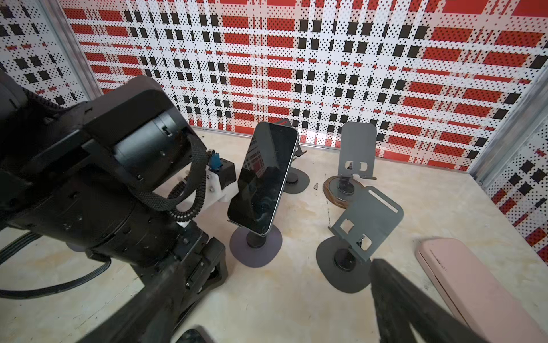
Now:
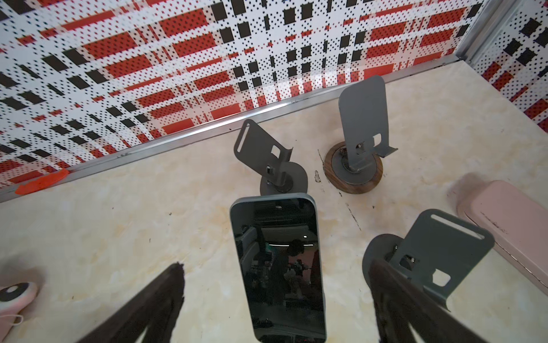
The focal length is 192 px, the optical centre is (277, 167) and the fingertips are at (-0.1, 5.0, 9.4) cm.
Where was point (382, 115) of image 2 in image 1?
[370, 151]
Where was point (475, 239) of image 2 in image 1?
[392, 212]
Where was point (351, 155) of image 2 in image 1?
[342, 168]
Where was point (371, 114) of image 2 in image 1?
[363, 147]
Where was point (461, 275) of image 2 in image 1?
[378, 242]
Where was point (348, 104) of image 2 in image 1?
[349, 135]
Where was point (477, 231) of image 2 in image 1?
[395, 207]
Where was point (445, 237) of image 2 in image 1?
[375, 208]
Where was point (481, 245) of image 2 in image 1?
[395, 217]
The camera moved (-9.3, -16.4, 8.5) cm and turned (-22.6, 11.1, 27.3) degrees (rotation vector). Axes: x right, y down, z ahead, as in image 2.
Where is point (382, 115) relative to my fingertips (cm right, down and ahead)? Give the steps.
In image 1: (370, 151)
Lens distortion: small
Corrected for the turn = (370, 151) rotated by (22.6, -11.1, -27.3) degrees = (302, 36)
Parallax in x = 302 - 382 = -80 px
Pixels from centre = 302 - 277 = 25 px
Depth = (focal length × move right - pixels from centre × move ahead) / parallax = (192 × (-9.3) - 25 × 8.5) / (-80) = (-1785.6 - 212.5) / (-80) = -1998.1 / (-80) = 25.0 cm
Right of the camera ≈ 13.7 cm
Down from the camera ≈ -6.4 cm
Offset = (right, down, depth) - fingertips = (13.7, -6.4, 25.0) - (-0.1, 5.0, 9.4) = (13.8, -11.4, 15.6) cm
Between the fingers? no
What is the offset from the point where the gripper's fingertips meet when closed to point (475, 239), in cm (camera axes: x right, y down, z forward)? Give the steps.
In image 1: (392, 212)
Lens distortion: small
Corrected for the turn = (392, 212) rotated by (22.6, -11.1, -27.3) degrees = (340, 91)
Parallax in y = 91 - 239 = -148 px
Pixels from centre = 91 - 167 = -76 px
Depth = (focal length × move down - pixels from centre × move ahead) / parallax = (192 × (-16.4) - (-76) × 8.5) / (-148) = (-3148.8 - (-646)) / (-148) = -2502.8 / (-148) = 16.9 cm
Right of the camera ≈ 17.5 cm
Down from the camera ≈ 6.0 cm
Offset = (right, down, depth) - fingertips = (17.5, 6.0, 16.9) - (-0.1, 5.0, 9.4) = (17.6, 1.0, 7.5) cm
Between the fingers? no
